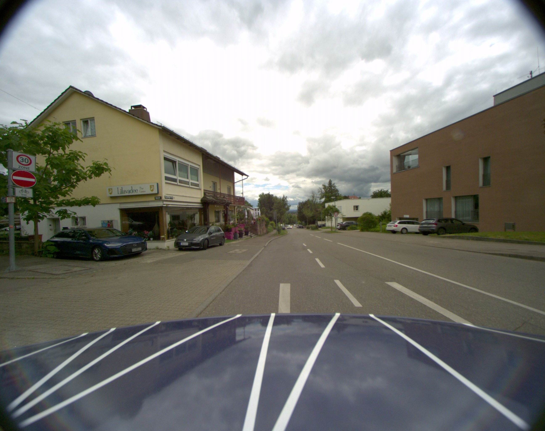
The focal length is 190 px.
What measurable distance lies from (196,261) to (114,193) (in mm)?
7610

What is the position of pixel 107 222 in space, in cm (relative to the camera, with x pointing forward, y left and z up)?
(1192, 1033, -28)

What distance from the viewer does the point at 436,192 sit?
69.3 ft

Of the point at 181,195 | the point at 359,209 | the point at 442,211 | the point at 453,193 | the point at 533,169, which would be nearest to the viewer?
the point at 181,195

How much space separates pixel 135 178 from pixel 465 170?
27.5 metres

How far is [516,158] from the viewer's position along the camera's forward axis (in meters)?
14.8

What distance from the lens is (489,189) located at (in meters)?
16.5

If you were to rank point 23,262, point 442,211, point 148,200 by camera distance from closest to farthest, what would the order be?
1. point 23,262
2. point 148,200
3. point 442,211

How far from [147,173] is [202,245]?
5.31 m

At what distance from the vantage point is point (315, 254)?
31.7 ft

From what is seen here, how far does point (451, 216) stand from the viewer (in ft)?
64.5

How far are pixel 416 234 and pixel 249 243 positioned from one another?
55.1 ft

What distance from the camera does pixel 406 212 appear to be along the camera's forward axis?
2502 cm

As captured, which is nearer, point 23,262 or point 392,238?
point 23,262

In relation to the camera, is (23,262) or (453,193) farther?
(453,193)

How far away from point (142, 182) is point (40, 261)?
18.0 ft

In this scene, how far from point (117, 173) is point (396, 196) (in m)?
30.5

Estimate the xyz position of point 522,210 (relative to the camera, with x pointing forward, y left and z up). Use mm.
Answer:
(14636, -19068, 507)

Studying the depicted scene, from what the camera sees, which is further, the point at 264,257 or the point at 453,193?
the point at 453,193

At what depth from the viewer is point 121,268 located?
7.32m

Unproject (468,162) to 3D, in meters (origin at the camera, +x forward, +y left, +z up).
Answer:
(17.96, -18.27, 5.19)

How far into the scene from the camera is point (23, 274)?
632 centimetres

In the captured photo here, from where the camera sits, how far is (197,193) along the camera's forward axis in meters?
14.7
